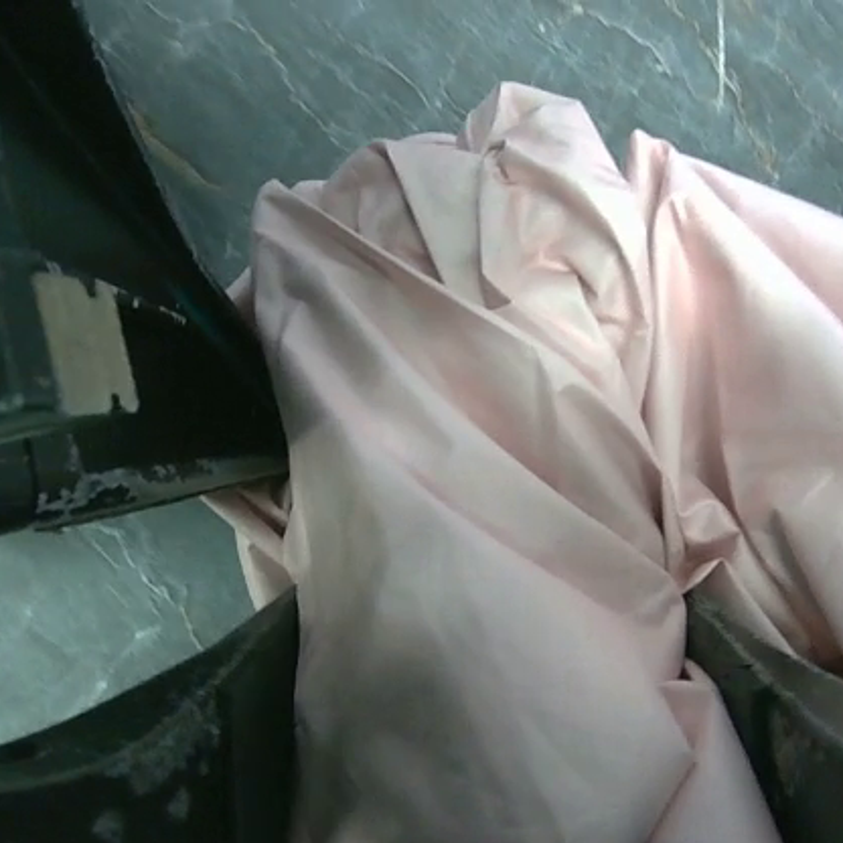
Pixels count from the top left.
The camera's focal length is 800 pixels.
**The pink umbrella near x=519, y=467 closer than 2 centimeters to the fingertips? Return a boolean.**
False

